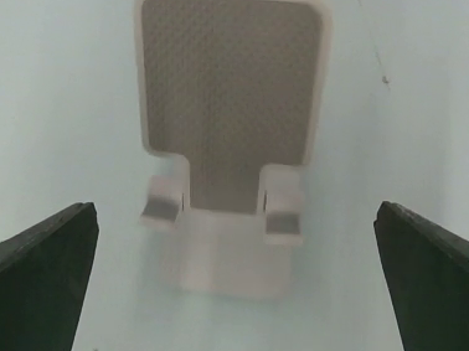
The beige stand at pixel (233, 106) closer than 9cm to the fingertips? Yes.
